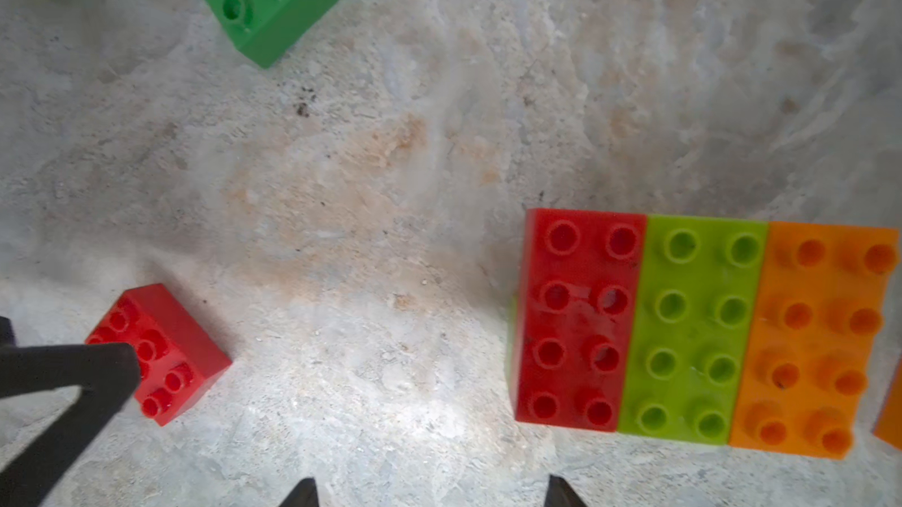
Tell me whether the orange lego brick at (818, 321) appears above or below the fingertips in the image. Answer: above
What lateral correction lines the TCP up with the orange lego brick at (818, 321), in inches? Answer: right by 4.3 inches
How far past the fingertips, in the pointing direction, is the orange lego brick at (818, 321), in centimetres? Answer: roughly 2.8 centimetres
